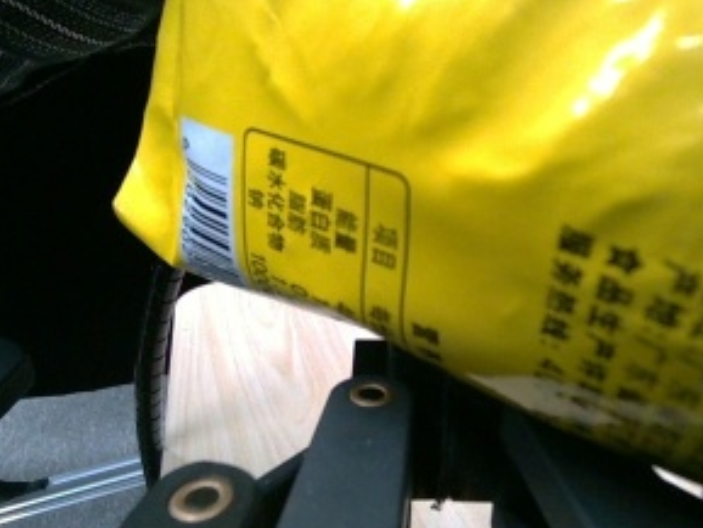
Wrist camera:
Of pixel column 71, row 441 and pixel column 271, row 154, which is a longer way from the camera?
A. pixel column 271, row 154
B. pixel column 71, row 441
B. pixel column 71, row 441
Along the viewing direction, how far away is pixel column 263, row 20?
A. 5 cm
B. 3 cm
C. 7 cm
C. 7 cm
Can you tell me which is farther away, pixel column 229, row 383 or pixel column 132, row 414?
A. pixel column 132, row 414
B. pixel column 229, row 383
A. pixel column 132, row 414
